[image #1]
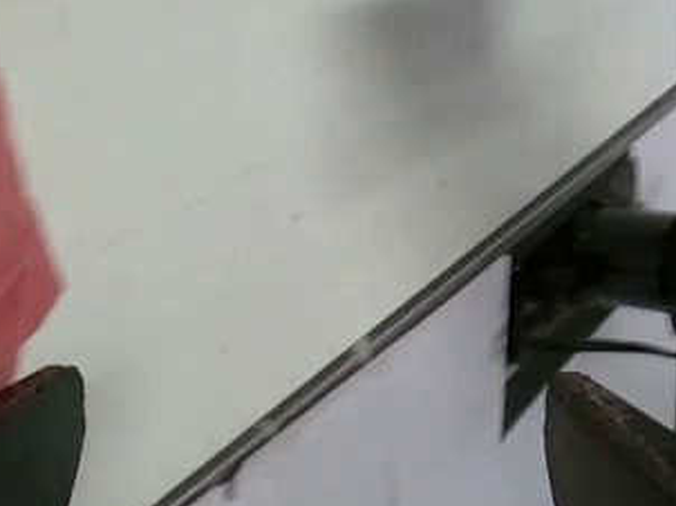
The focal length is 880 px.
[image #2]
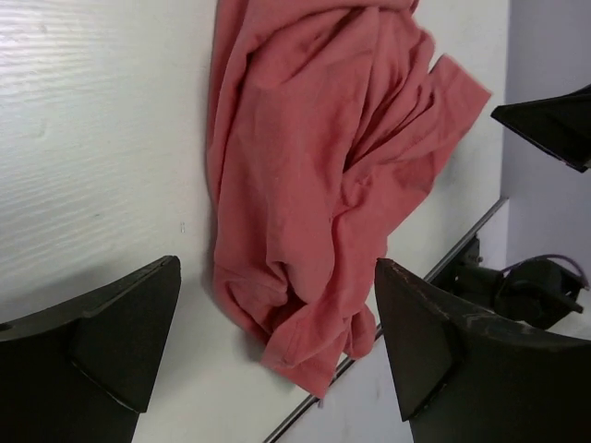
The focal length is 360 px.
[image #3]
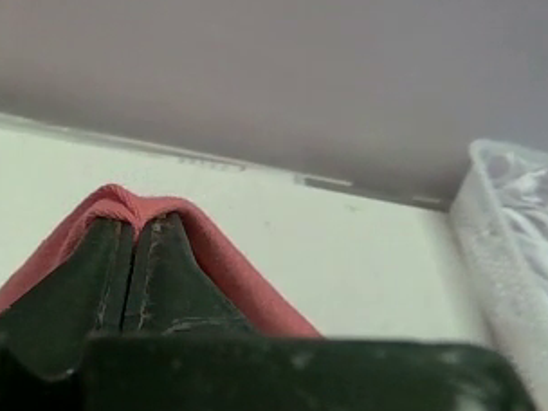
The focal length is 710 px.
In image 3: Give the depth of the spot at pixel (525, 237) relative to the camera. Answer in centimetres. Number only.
91.1
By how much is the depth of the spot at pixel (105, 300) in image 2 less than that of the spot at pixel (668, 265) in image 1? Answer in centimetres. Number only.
40.7
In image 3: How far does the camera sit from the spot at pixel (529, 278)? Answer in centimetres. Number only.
81.0
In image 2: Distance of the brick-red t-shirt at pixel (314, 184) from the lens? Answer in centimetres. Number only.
21.0
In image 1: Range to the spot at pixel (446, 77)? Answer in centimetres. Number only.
41.6
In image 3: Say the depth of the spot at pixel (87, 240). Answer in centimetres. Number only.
11.6
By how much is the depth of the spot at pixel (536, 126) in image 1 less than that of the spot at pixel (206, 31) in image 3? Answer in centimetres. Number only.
19.5
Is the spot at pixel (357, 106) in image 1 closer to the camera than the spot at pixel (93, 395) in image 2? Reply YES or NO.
NO
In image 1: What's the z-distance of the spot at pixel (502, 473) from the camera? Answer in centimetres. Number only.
52.8
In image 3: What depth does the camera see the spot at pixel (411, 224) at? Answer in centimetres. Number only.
92.1
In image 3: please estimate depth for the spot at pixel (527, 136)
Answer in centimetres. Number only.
92.6
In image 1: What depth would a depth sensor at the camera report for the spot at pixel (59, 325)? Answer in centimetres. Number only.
25.5
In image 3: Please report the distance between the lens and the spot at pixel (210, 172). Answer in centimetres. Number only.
80.8
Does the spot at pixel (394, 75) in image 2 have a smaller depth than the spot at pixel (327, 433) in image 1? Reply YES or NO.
YES
